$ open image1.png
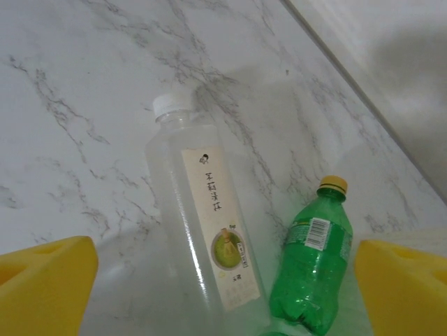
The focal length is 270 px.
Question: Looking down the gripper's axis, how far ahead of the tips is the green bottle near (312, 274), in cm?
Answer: 10.6

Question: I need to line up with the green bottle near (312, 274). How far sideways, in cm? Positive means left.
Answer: -8.2

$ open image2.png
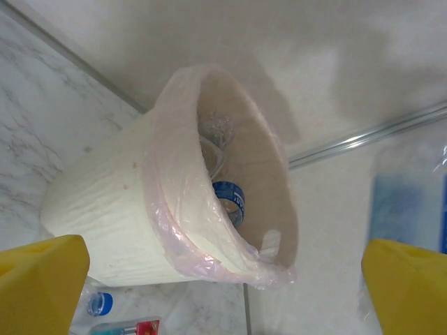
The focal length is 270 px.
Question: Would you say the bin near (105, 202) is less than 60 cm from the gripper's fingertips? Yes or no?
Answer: Yes.

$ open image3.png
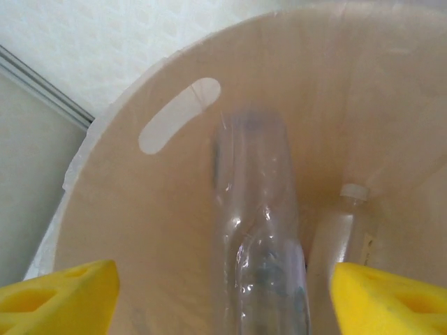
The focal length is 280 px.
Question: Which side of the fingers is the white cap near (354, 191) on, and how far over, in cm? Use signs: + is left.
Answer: -15.4

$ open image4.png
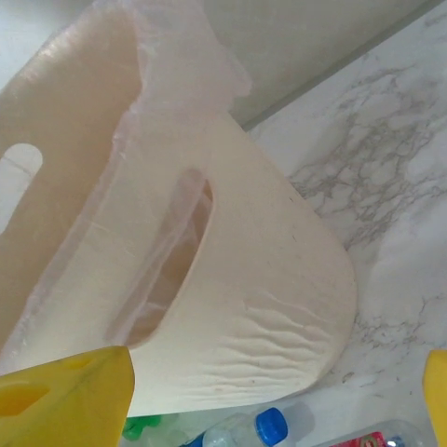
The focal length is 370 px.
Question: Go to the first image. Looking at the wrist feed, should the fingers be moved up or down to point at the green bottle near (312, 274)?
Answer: down

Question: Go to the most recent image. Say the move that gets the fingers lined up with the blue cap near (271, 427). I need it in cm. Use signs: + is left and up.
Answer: [0.7, -23.9]

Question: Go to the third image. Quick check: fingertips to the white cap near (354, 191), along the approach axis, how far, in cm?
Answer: 21.9

